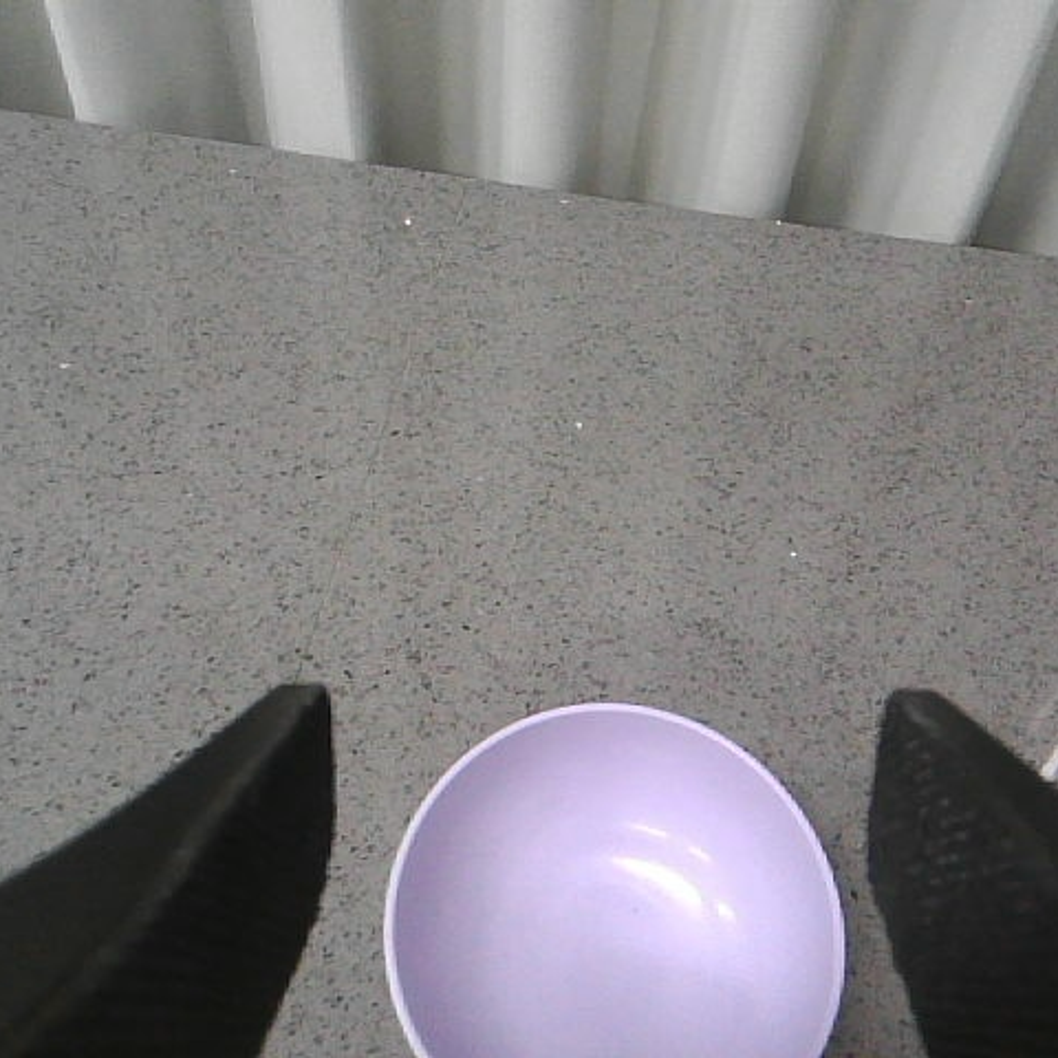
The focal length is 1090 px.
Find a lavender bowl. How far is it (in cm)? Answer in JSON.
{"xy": [609, 887], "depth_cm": 36.4}
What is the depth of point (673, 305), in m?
0.598
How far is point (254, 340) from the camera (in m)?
0.548
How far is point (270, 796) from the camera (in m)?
0.096
